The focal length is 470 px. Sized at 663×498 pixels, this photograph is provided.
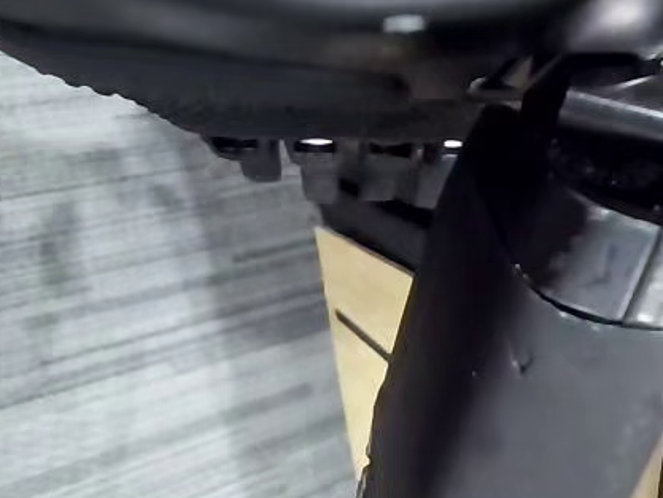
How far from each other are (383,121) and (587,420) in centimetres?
4.7

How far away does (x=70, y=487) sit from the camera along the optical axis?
0.708m

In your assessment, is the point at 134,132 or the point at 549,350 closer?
the point at 549,350

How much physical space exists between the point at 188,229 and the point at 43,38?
624 mm

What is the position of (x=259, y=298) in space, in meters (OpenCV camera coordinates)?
(-0.105, 0.074, 0.713)

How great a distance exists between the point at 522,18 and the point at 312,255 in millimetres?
674

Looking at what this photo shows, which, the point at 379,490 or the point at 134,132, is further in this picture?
the point at 134,132

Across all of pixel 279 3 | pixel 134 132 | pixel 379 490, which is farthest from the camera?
pixel 134 132

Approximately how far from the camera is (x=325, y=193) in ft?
0.450

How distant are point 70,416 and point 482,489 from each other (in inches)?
29.63

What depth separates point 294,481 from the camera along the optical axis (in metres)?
0.829

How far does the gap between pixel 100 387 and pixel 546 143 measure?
0.745 meters

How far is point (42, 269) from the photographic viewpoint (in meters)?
0.619

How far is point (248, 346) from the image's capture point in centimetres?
73.0

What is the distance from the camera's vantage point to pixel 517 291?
0.161 feet

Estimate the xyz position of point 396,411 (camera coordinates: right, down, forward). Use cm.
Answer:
(0.9, 2.3, 6.7)

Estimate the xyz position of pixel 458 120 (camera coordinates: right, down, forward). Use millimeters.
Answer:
(18, -18, 67)

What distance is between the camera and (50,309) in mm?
634

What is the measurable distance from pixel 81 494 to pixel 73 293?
0.313 m

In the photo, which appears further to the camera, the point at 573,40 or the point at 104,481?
the point at 104,481

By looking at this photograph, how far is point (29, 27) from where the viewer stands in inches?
2.03

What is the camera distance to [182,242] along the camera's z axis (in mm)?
659

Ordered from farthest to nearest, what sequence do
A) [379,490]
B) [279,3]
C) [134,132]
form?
[134,132]
[379,490]
[279,3]
